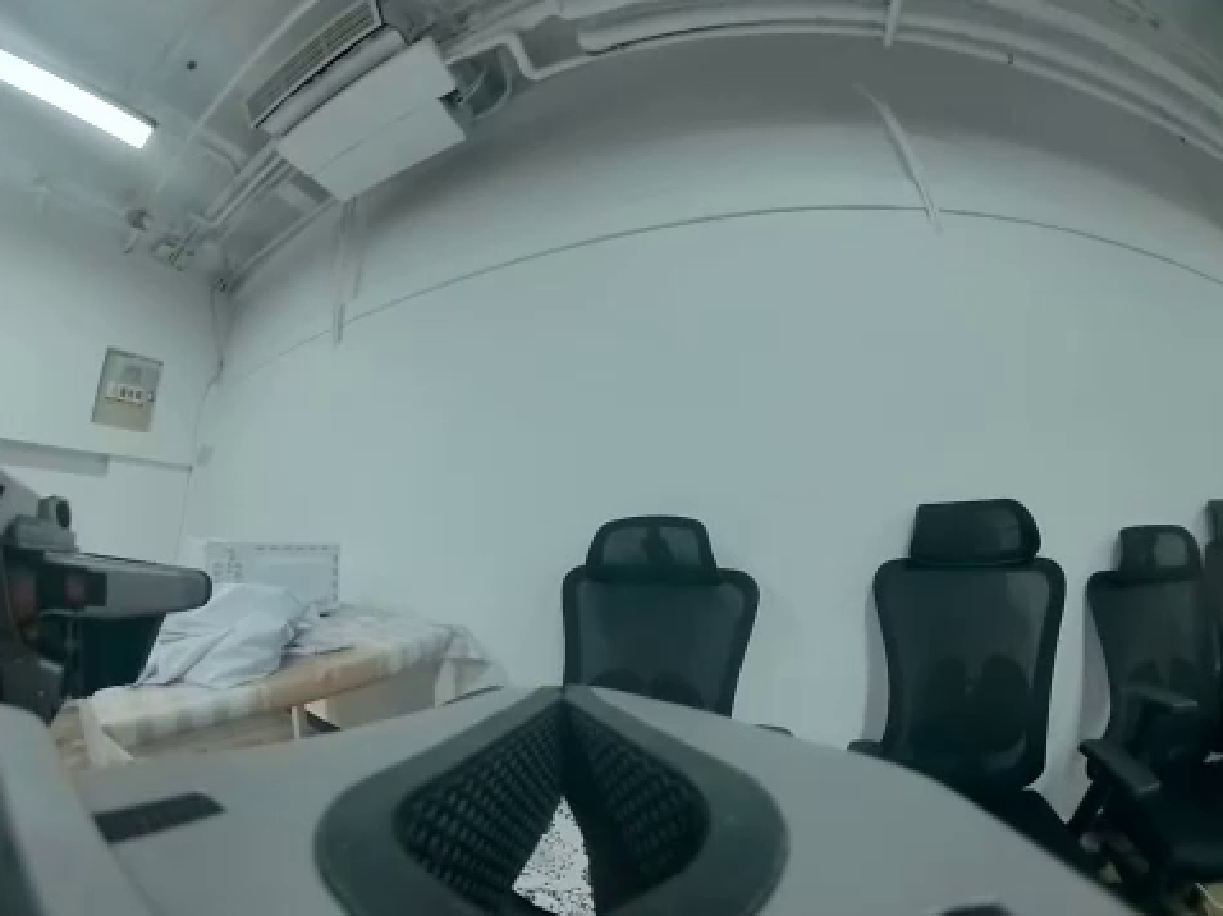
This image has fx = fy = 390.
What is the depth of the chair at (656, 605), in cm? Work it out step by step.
True size ≈ 50.5 cm
Edges: (564, 586), (752, 626)
Size in the image = √((752 − 564)² + (626 − 586)²) = 192 px
Distance = focal length × true size ÷ size in the image = 390 × 50.5 ÷ 192 = 102.6 cm
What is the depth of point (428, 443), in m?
1.42
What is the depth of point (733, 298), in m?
1.05
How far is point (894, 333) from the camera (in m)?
0.87
